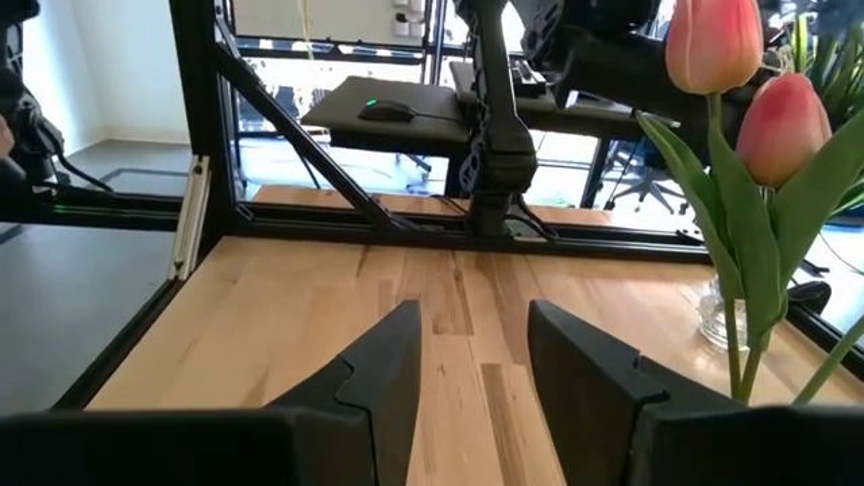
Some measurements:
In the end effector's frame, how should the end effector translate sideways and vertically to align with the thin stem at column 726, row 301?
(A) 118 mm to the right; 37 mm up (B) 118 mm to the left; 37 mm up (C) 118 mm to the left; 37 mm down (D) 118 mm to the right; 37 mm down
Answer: (D)
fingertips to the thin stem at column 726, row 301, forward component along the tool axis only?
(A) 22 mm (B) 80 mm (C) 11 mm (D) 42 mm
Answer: (B)
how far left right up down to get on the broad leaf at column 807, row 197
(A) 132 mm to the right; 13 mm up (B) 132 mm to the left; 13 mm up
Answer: (A)
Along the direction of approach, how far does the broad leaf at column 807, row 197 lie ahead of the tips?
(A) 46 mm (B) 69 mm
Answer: (B)
